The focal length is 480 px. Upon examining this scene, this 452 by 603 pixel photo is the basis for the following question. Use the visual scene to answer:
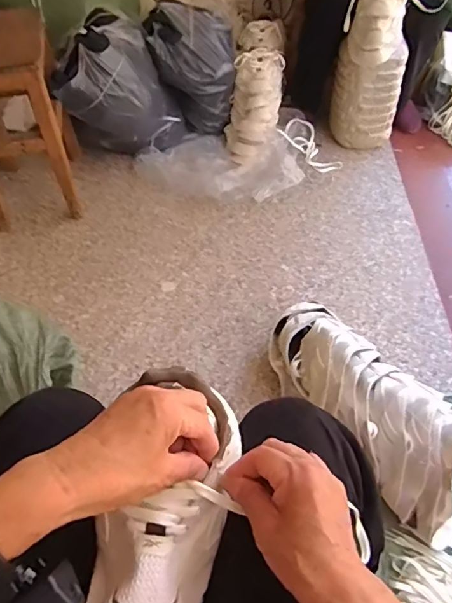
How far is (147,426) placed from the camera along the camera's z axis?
0.318 m

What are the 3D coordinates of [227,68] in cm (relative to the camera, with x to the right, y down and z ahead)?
(0.6, -68.7, 138.9)

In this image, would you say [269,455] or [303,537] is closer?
[303,537]

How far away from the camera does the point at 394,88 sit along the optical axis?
135.2 cm

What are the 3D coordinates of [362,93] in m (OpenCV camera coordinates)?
(0.392, -0.601, 1.359)

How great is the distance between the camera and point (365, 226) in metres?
1.273

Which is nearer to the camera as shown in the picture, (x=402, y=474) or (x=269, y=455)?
(x=269, y=455)

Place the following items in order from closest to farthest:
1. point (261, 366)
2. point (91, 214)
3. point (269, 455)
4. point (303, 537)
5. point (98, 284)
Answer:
point (303, 537)
point (269, 455)
point (261, 366)
point (98, 284)
point (91, 214)

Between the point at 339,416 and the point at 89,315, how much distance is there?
58.9cm

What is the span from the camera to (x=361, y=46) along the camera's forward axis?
4.055 feet

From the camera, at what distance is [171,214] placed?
4.294 feet

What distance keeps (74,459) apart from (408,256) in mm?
1068

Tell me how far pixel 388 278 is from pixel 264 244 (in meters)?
0.316

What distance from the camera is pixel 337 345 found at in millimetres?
831

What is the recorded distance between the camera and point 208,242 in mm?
1238

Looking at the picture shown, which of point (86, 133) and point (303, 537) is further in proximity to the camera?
point (86, 133)

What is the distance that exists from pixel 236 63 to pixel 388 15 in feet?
1.443

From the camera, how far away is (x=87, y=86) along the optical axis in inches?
47.16

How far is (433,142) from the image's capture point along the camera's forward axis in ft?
5.151

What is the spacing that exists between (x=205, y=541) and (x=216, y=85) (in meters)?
1.303

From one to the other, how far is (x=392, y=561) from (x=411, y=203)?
953 mm

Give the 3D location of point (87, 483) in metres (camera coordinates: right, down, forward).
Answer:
(-0.084, 0.110, 0.292)

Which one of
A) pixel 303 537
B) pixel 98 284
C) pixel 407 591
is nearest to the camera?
pixel 303 537
